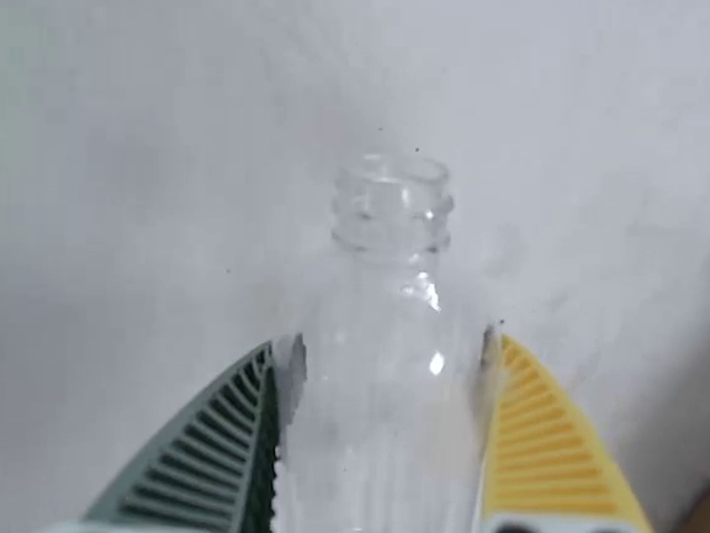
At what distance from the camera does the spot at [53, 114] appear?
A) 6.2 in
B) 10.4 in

A) 6.2 in

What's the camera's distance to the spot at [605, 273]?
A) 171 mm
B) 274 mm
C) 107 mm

A) 171 mm

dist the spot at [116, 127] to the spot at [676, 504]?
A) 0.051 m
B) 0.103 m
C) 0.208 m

C) 0.208 m

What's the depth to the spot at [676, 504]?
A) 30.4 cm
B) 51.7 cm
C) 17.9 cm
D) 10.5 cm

C) 17.9 cm

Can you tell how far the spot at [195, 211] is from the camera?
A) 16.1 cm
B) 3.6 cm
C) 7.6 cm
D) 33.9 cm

A) 16.1 cm

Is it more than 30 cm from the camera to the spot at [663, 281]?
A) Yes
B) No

B) No

